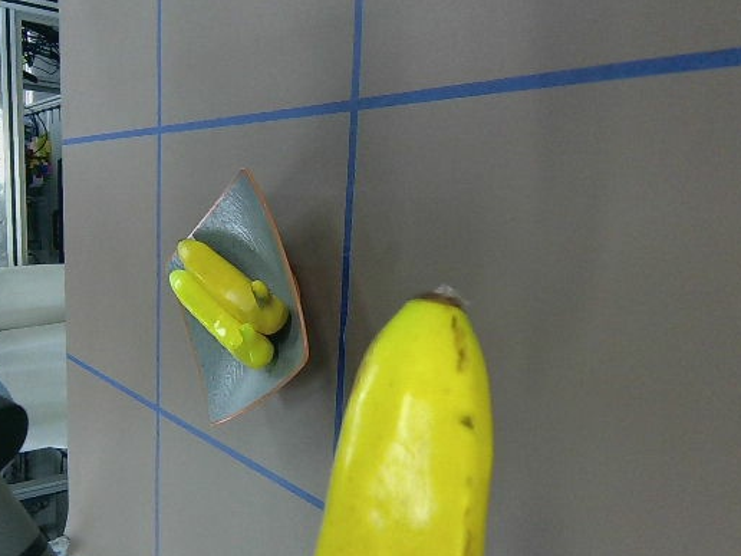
[request] Does the yellow banana at <252, 303> fit in 1.6cm of space side to side?
Options: No | Yes
[reply] No
